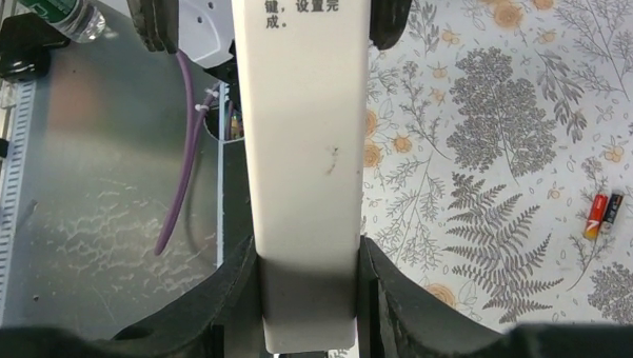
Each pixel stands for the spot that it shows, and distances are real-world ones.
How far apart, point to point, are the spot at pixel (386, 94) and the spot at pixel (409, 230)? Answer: 6.4 inches.
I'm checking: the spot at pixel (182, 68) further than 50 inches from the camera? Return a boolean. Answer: False
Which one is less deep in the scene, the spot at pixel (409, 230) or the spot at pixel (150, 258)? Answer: The spot at pixel (409, 230).
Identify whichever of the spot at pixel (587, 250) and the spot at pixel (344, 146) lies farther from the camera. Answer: The spot at pixel (587, 250).
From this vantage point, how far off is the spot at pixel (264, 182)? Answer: 4.4 inches.
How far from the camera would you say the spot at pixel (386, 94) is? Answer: 21.0 inches.
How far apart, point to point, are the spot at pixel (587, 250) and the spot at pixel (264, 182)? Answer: 16.4 inches.
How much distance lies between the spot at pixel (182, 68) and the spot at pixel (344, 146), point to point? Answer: 22.5 inches.
